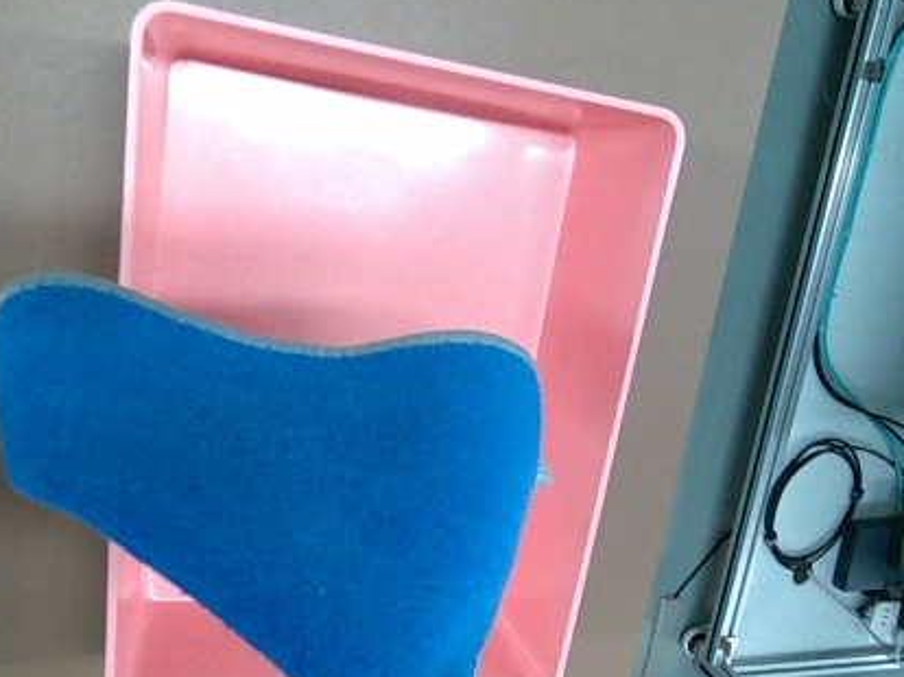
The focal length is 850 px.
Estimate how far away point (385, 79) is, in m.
0.398
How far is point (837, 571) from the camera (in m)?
1.555
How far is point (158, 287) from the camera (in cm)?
43.7
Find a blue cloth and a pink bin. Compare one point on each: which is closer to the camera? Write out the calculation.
Blue cloth: at (332, 496), depth ≈ 15.7 cm
Pink bin: at (332, 191), depth ≈ 44.7 cm
Depths: 15.7 < 44.7
Closer to the camera: blue cloth
